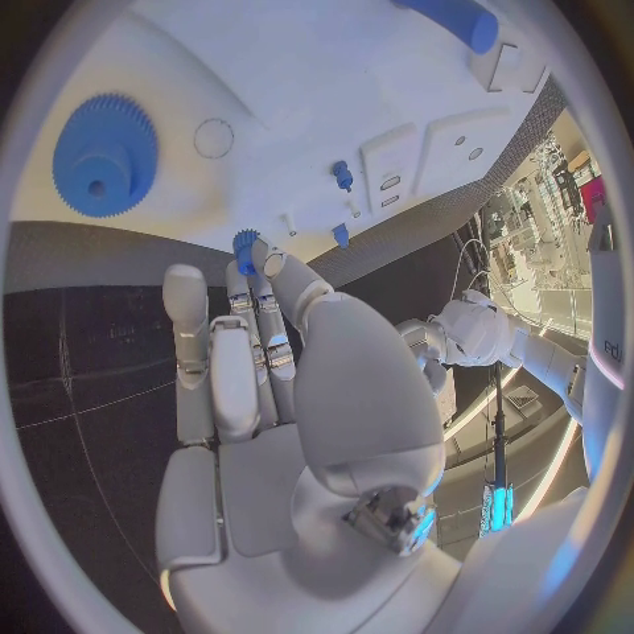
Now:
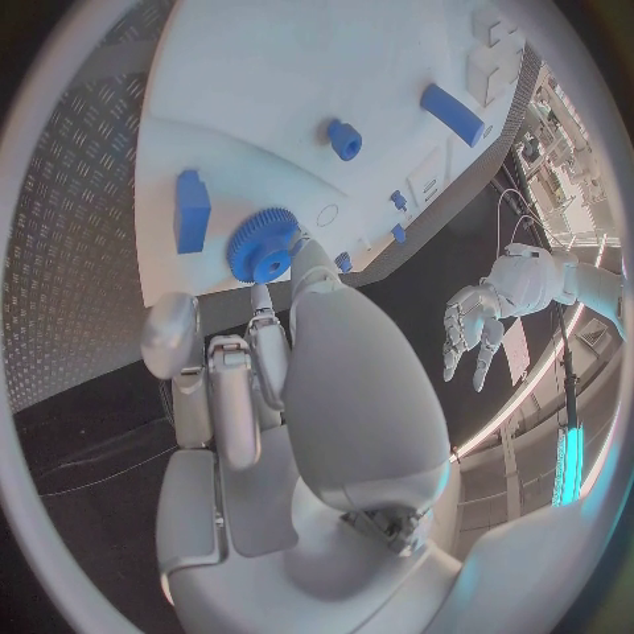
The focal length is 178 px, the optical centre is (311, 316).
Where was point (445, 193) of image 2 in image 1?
[407, 215]
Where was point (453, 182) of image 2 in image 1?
[418, 206]
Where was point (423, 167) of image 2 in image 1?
[386, 142]
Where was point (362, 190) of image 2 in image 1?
[282, 123]
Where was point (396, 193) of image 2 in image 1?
[342, 165]
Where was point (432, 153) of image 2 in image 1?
[403, 130]
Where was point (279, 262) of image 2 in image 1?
[108, 181]
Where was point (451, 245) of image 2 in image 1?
[398, 280]
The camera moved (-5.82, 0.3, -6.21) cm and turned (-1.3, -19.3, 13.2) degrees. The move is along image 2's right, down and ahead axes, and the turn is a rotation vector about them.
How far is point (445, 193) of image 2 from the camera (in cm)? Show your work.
Match in image 1: (407, 215)
Lens distortion: too large to triangulate
Depth ≈ 26.9 cm
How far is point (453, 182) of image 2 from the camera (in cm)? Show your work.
Match in image 1: (418, 206)
Lens distortion: too large to triangulate
Depth ≈ 24.2 cm
